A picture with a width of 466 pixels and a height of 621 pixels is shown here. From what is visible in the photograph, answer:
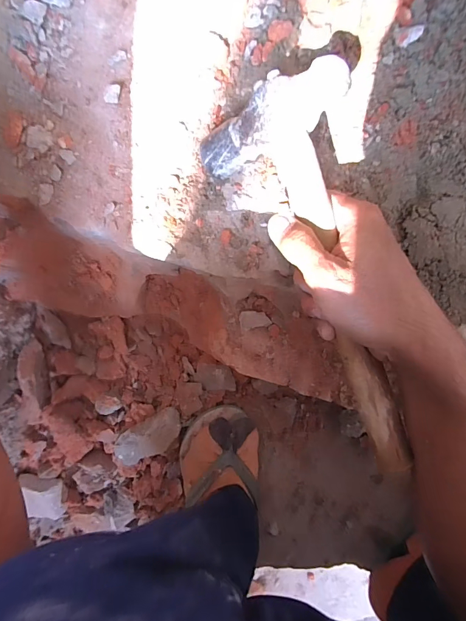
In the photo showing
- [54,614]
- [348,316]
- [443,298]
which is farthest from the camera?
[443,298]

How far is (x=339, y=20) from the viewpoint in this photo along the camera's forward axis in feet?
0.960

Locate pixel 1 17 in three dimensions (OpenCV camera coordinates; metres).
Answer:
(-0.197, -0.249, 0.305)

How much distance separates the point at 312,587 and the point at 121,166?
82.6 centimetres

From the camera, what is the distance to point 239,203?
1.038ft

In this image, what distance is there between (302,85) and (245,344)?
0.250 metres

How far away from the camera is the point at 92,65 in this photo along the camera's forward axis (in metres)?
0.324

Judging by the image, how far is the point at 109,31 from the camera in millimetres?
318

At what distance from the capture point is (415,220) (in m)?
0.295

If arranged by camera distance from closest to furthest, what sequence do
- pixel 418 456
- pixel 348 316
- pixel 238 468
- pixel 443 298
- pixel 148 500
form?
pixel 348 316
pixel 418 456
pixel 443 298
pixel 238 468
pixel 148 500

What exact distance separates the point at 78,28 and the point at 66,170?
12.3 centimetres

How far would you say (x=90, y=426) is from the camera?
48.7 centimetres

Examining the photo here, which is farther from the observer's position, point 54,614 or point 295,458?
point 295,458

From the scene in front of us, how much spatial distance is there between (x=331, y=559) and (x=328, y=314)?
0.447 meters

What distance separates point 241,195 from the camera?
1.039 feet

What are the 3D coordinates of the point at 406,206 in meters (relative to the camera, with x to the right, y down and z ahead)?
(0.145, -0.087, 0.301)

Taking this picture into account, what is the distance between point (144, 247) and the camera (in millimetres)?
334

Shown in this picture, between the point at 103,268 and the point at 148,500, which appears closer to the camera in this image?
the point at 103,268

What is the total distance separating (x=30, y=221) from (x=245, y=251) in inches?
9.74

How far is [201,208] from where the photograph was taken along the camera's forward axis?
12.75 inches

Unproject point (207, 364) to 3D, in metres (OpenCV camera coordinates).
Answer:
(-0.033, 0.071, 0.473)

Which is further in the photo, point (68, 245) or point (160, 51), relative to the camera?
point (68, 245)

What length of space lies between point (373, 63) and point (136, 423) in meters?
0.469
